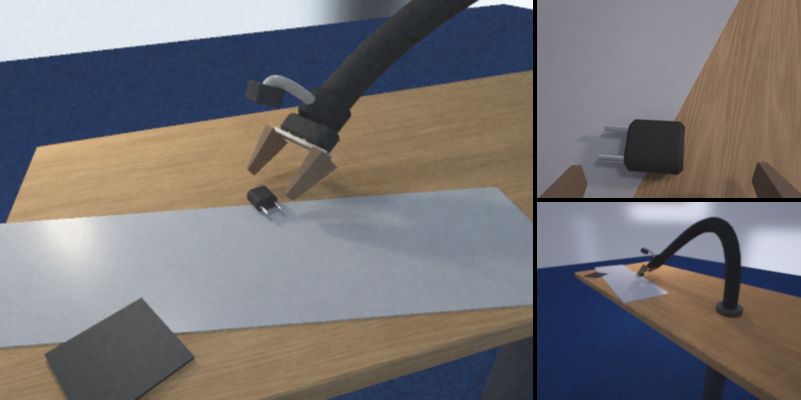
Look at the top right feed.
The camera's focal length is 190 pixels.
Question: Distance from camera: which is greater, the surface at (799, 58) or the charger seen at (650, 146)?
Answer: the surface at (799, 58)

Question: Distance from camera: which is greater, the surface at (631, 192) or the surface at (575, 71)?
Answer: the surface at (575, 71)

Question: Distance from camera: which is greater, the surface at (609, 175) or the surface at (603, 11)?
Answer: the surface at (603, 11)

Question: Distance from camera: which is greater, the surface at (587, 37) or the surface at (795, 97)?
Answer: the surface at (587, 37)

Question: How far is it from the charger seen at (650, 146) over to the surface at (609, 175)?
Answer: approximately 3.8 cm

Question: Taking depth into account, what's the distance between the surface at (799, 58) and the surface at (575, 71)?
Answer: approximately 18.0 cm

